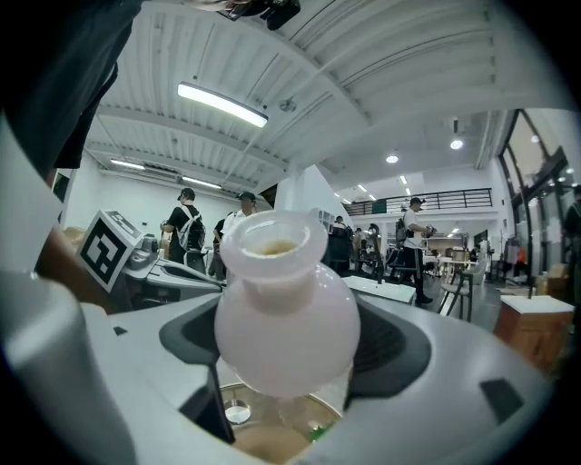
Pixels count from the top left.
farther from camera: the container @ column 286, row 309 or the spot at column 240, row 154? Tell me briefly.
It would be the spot at column 240, row 154.
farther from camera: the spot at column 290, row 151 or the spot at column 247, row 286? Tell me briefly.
It would be the spot at column 290, row 151.
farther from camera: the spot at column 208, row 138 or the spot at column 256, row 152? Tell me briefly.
It would be the spot at column 256, row 152.
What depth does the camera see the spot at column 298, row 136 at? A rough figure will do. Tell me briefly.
I'd estimate 7 feet.
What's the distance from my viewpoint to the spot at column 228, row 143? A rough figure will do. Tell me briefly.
7 feet from the camera.
